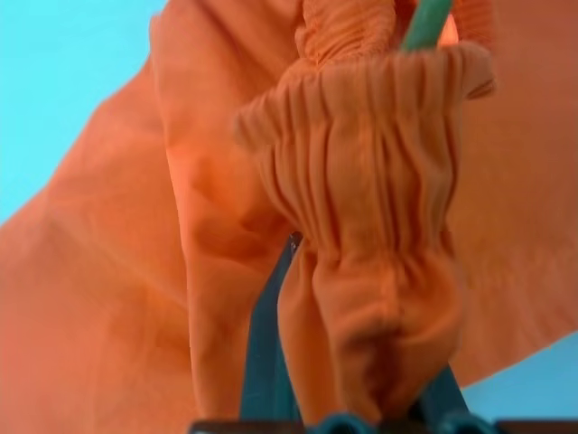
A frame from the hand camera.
Out of the point at 536,381 and the point at 430,338, closest to the camera is the point at 430,338.
Out of the point at 172,142 and the point at 567,254, closest to the camera is the point at 172,142.
Out of the point at 539,25 and the point at 309,109, closest to the camera is the point at 309,109.
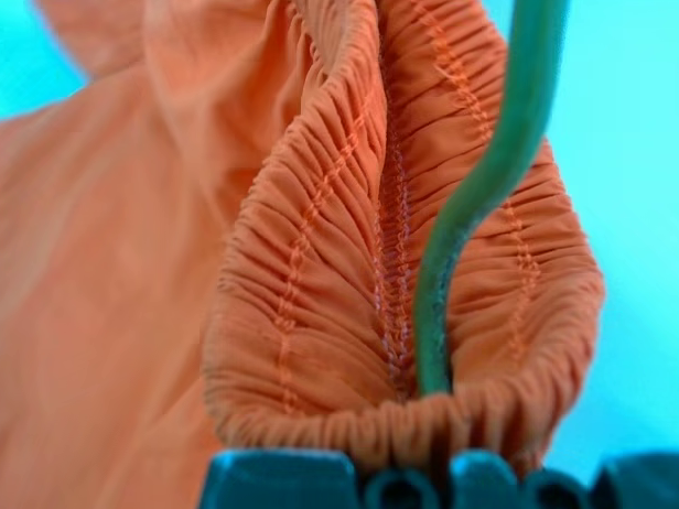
Out of the point at 165,177 and the point at 648,421, closest to the camera is the point at 648,421.
Out of the point at 227,434 and the point at 402,283, closest to the camera is the point at 227,434.
